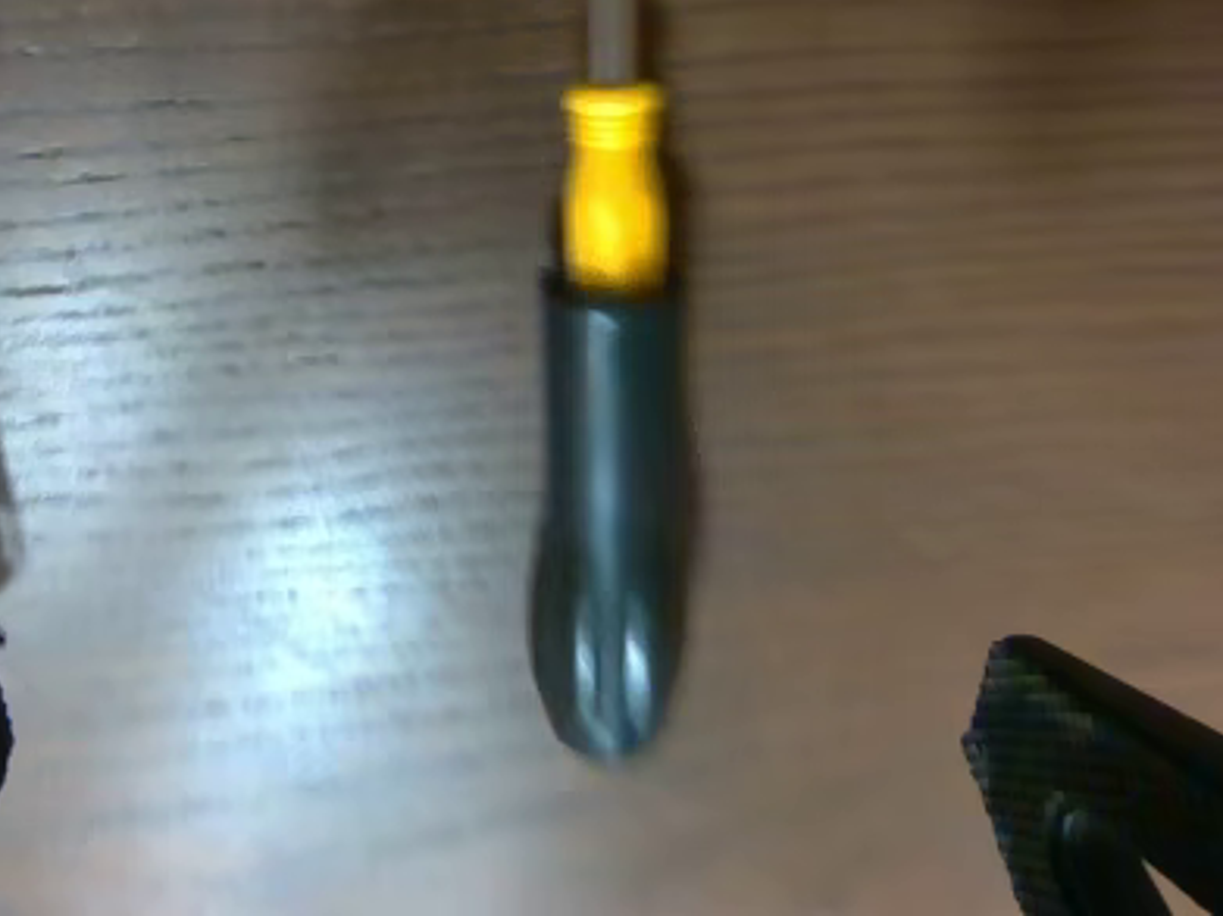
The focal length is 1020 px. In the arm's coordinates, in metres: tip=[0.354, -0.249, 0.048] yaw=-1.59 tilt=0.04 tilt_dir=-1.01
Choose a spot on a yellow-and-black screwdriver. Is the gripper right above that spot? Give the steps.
Yellow-and-black screwdriver: at (611, 479)
Spot straight below the gripper: (468, 428)
Gap right in the picture ≈ 0.019 m
Gap up in the picture ≈ 0.000 m
Picture right, in the arm's axes = (cos(yaw), sin(yaw)) = (cos(-1.59), sin(-1.59)) = (-0.019, -1.000)
Picture up, in the arm's axes = (-sin(yaw), cos(yaw)) = (1.000, -0.019)
Move = gap right × picture right + gap up × picture up = 0.019 × (-0.019, -1.000) + 0.000 × (1.000, -0.019) = (0.000, -0.019) m
Target = tip + move = (0.354, -0.249) + (0.000, -0.019) = (0.354, -0.268) m
Distance to move = √(0.000² + (-0.019)²) = 0.019 m
Lined up (within 0.02 m)? 0.019 < 0.02, so yes
